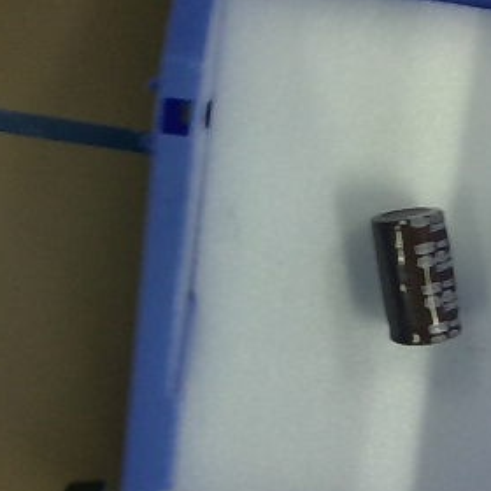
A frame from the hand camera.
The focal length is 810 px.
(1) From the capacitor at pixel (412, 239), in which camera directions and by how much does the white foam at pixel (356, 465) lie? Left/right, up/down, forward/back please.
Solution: left by 0.021m / down by 0.104m / forward by 0.033m
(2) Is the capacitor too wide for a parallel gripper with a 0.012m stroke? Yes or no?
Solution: yes
